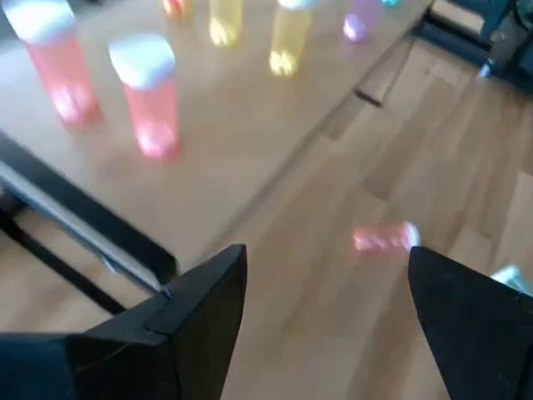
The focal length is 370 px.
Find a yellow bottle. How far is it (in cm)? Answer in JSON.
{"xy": [221, 12], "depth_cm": 25.7}
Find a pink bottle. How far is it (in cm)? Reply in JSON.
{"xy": [41, 16], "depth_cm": 16.3}
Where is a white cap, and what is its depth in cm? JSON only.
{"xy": [140, 52], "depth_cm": 16.3}
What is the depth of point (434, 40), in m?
0.63
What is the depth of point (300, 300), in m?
0.34
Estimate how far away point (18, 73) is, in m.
0.22
